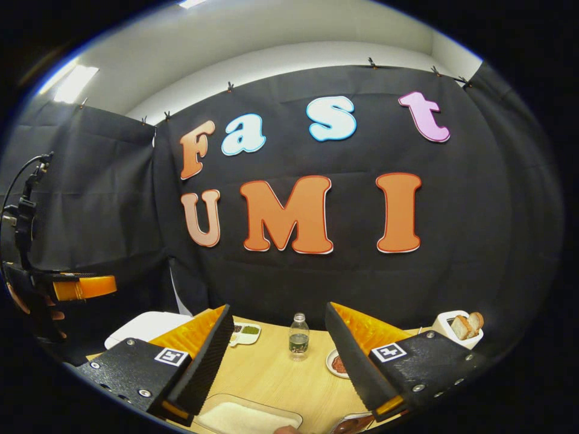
The camera sees the spot at column 415, row 181 at a depth of 55.1 cm.
The direct distance between the spot at column 415, row 181 and the spot at column 253, row 80 works out to 90.7 cm.
The depth of the spot at column 350, row 145 is 62.5 cm.
Seen from the camera, of the spot at column 388, row 139 and the spot at column 254, row 360 the further one is the spot at column 388, row 139.
